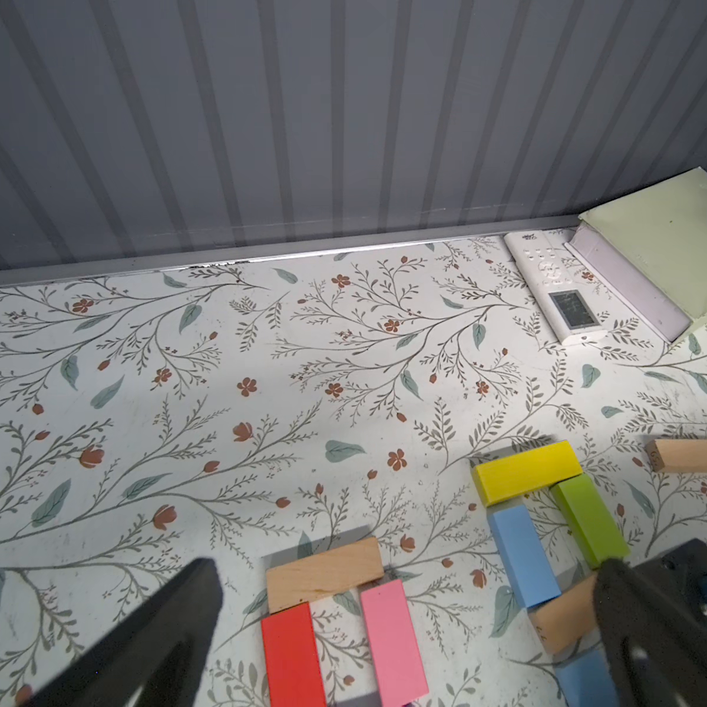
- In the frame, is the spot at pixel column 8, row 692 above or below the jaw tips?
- below
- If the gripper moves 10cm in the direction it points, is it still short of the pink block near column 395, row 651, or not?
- no
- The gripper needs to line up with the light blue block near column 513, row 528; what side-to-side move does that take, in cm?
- right 8.1cm
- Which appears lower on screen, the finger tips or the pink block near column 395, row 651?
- the pink block near column 395, row 651
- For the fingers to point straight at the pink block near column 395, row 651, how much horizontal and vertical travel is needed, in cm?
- left 0.6cm, down 17.7cm
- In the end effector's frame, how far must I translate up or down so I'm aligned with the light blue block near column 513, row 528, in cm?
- down 15.6cm
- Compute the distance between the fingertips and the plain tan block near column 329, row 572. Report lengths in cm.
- 19.7cm
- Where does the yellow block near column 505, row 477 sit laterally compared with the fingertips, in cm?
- right 8.1cm
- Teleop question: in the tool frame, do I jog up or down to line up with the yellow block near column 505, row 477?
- down
